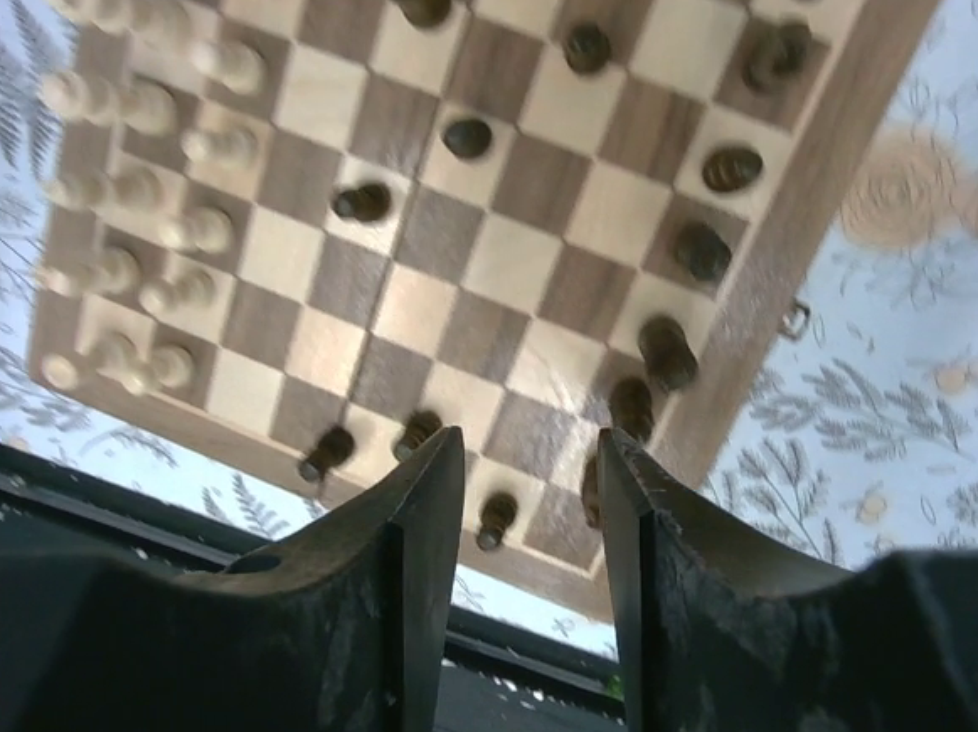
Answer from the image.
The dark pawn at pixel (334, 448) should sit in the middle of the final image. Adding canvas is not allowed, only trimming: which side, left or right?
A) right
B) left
A)
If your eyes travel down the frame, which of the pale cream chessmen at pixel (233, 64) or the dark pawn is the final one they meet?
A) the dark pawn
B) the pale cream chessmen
A)
